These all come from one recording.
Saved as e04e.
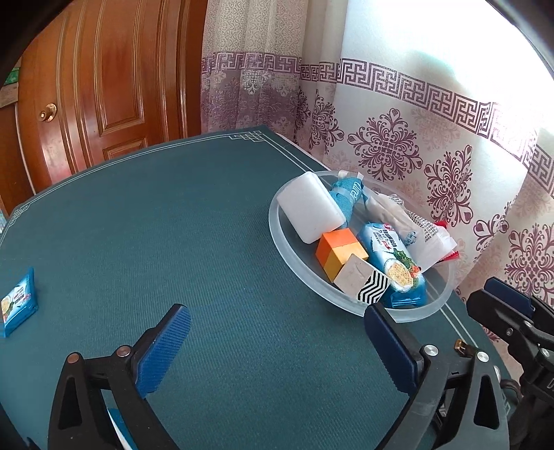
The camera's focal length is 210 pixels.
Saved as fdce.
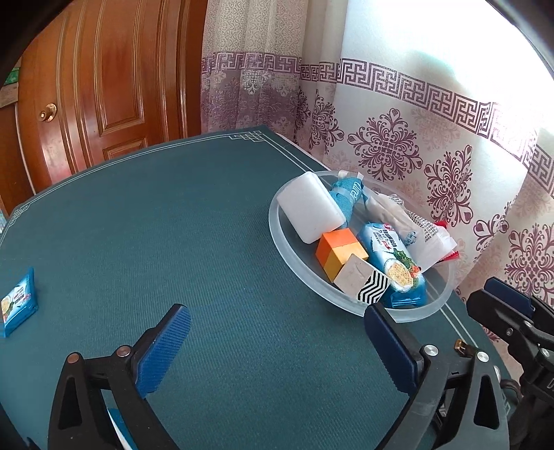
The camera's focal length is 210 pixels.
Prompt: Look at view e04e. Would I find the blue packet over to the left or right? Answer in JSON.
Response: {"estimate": "right"}

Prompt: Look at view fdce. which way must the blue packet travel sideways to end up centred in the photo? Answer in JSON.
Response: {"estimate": "left"}

